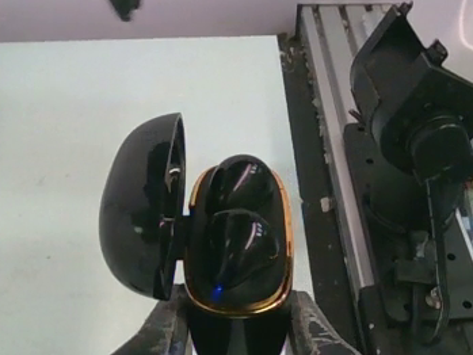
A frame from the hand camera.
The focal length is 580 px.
**camera to the small glossy black earbud at (244, 249) distance pls
a: 11.7 centimeters
b: 24.3 centimeters**
a

**Any idea how wide the small glossy black earbud at (244, 249) is?**
1.5 centimeters

**Camera-to-glossy black pebble-shaped charging case range?
a: 3.9 centimeters
b: 7.8 centimeters
c: 5.5 centimeters
d: 10.9 centimeters**
d

